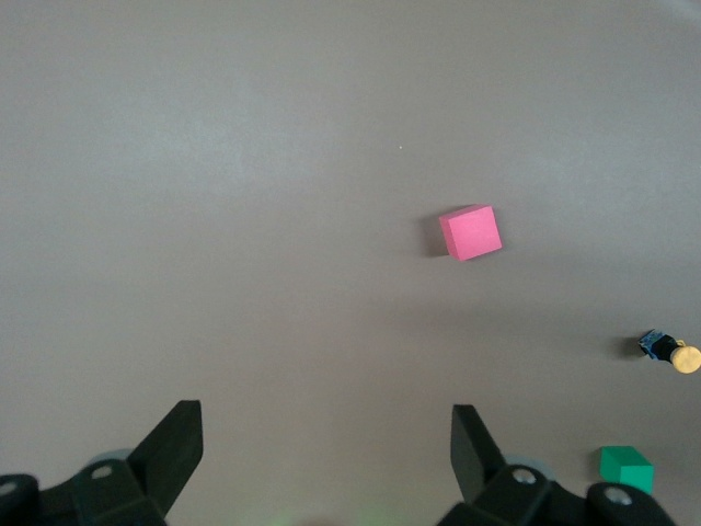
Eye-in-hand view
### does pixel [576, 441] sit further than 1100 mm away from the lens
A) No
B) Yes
A

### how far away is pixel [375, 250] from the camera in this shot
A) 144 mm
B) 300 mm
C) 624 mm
C

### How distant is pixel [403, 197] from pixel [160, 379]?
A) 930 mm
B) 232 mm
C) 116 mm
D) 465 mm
D

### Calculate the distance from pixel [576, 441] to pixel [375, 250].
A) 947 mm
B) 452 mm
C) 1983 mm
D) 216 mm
B

